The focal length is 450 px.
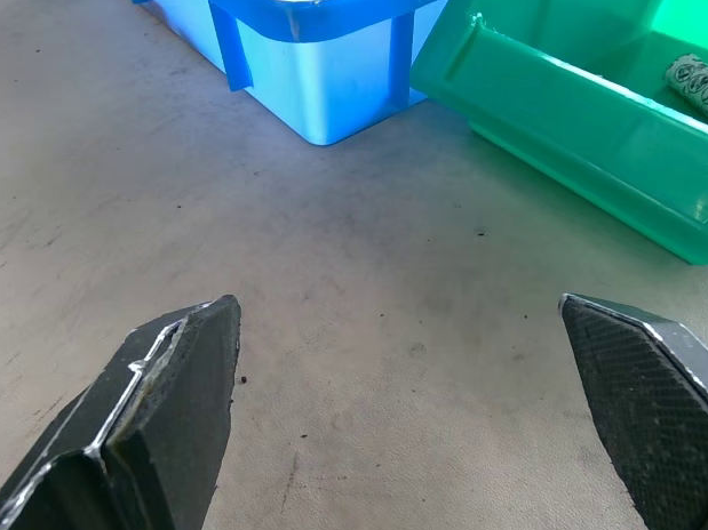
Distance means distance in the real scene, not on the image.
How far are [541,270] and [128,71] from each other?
0.779 ft

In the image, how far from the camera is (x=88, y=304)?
155 millimetres

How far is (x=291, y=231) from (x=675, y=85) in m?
0.202

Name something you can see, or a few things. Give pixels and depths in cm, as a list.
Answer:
- green bin (583, 125): 15.3 cm

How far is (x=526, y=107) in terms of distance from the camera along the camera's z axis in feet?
0.532

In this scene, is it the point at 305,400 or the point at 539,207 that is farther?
the point at 539,207

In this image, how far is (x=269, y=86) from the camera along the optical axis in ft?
0.658

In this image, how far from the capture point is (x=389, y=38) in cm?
18.0

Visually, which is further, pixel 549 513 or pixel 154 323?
pixel 549 513

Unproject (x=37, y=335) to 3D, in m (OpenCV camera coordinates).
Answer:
(-0.105, 0.023, 0.147)

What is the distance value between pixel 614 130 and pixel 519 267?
0.179 ft

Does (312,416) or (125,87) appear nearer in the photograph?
(312,416)

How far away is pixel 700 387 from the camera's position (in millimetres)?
62

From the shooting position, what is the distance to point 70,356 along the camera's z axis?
142 mm

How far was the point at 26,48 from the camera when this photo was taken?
0.851 feet

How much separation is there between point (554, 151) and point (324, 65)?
0.295 ft

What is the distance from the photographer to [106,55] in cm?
25.6

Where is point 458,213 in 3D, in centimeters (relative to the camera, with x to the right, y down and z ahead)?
(4.1, -2.1, 17.9)
